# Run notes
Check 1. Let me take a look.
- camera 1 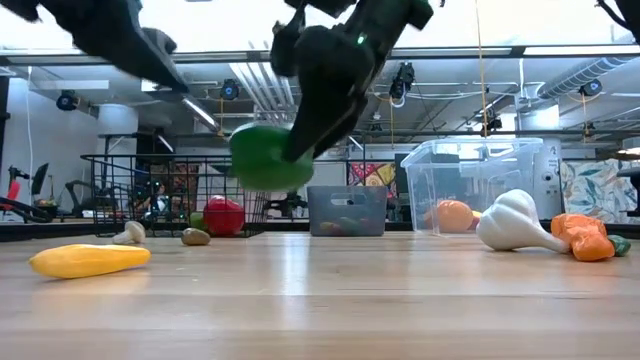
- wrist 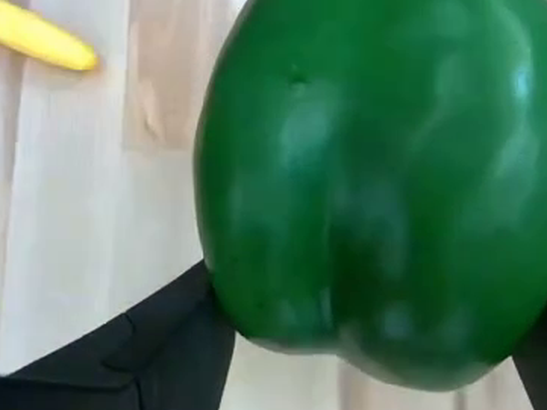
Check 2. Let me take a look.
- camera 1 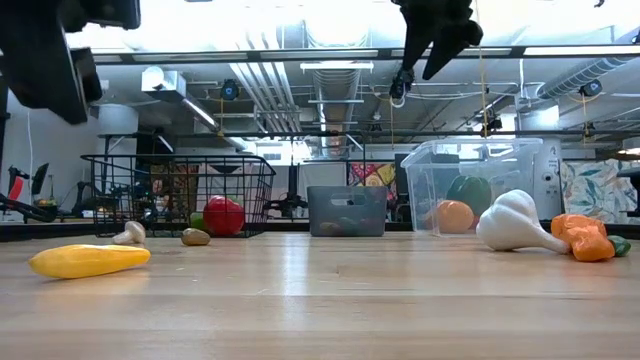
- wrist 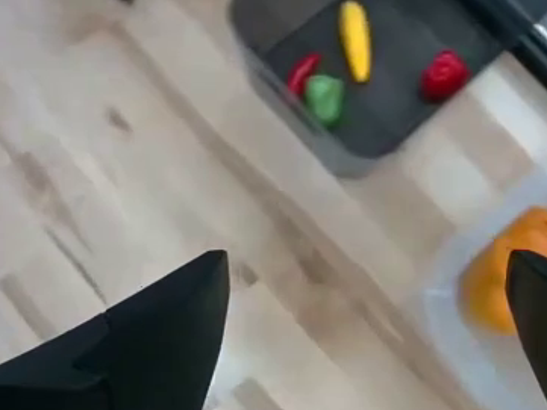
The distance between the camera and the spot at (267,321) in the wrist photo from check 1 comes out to 8 cm.
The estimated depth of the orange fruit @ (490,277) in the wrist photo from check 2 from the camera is 30 cm.
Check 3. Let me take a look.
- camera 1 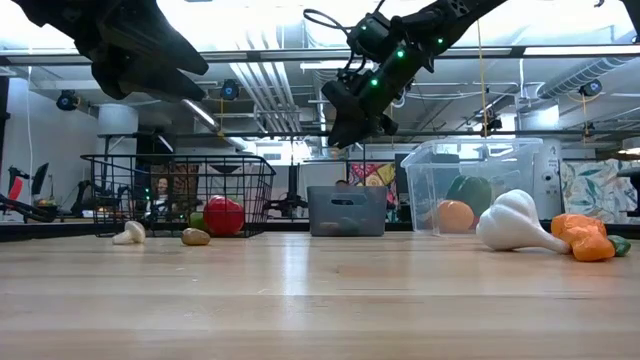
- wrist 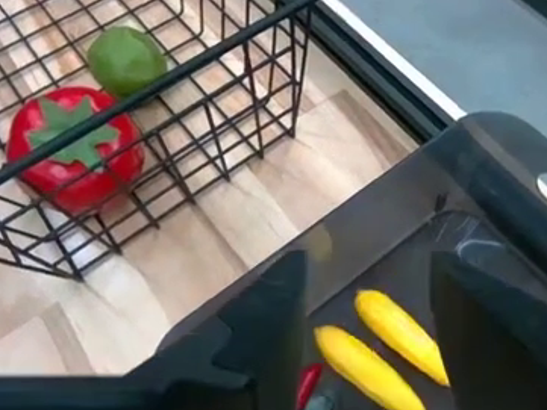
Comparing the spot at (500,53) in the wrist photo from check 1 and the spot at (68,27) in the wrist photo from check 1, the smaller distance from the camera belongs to the spot at (500,53) in the wrist photo from check 1.
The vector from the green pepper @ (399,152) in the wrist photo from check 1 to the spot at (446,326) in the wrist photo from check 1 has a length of 3 cm.
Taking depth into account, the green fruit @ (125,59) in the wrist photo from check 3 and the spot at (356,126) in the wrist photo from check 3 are 15 cm apart.
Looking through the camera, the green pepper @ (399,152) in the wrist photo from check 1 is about 7 cm away.
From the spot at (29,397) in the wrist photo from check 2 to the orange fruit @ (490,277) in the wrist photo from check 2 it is 29 cm.
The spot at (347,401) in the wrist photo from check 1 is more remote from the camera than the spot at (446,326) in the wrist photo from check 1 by 11 cm.
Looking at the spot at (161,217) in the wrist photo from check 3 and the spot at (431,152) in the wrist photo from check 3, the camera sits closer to the spot at (431,152) in the wrist photo from check 3.
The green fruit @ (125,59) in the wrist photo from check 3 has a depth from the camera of 32 cm.
